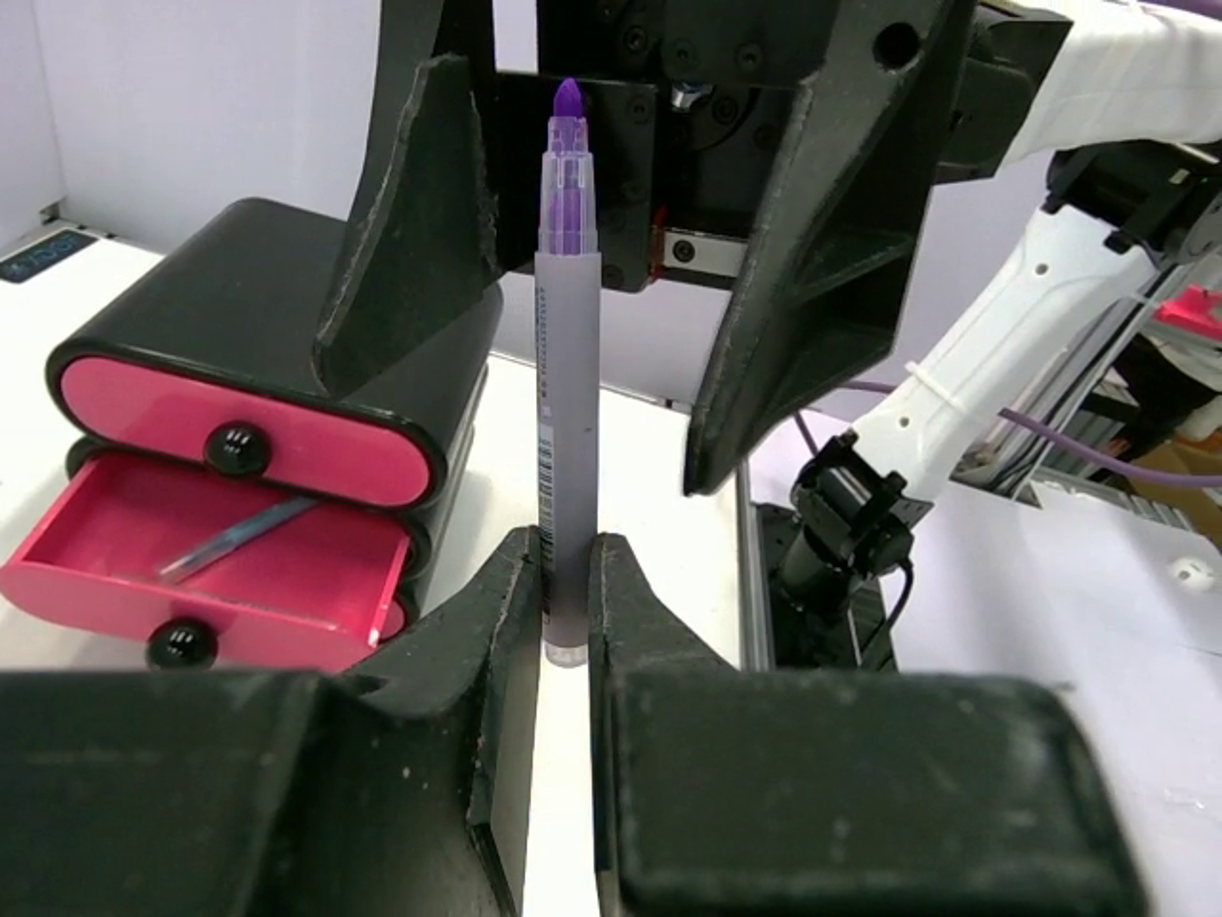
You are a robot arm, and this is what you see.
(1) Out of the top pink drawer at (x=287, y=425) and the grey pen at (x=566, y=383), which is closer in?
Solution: That would be the grey pen.
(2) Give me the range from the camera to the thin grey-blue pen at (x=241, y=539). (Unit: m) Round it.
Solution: I'd say 0.41 m.
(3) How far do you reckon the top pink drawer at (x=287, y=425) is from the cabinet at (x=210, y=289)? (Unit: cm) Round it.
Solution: That's roughly 10 cm.
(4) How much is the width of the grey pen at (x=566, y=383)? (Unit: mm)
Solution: It measures about 11 mm.
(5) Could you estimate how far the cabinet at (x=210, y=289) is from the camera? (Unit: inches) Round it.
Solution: Depth: 16 in.
